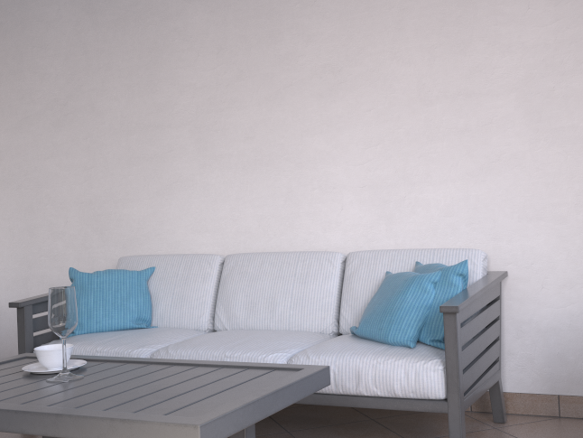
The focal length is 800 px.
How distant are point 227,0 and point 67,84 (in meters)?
1.17

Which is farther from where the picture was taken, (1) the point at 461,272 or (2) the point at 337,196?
(2) the point at 337,196

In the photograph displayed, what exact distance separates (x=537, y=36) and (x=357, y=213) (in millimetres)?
1182

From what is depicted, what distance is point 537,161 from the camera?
3.50m

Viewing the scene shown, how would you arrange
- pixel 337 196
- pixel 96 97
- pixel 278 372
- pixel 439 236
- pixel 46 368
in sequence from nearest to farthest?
pixel 278 372
pixel 46 368
pixel 439 236
pixel 337 196
pixel 96 97

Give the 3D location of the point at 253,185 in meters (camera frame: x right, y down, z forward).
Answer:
(-0.20, -0.17, 4.19)

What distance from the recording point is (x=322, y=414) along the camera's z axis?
3806mm

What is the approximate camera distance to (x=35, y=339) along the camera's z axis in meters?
3.93

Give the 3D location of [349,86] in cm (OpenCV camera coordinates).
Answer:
(29, -65, 392)

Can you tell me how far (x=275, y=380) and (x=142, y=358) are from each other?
2.15 ft

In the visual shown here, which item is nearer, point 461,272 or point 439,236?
point 461,272

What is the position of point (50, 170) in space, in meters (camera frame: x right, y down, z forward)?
(-1.42, -0.29, 4.83)

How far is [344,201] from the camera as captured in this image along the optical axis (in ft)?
13.0

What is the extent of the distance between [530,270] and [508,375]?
487 millimetres

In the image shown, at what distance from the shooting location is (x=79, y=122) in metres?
4.72

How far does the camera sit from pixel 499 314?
3447 mm

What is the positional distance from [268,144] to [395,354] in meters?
1.51

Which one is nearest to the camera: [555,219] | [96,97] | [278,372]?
[278,372]

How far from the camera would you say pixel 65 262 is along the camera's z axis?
4793mm

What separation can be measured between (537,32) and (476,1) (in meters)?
0.32

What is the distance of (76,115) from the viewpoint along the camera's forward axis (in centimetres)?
473

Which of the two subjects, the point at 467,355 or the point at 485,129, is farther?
the point at 485,129

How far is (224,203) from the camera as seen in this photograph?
14.0 ft
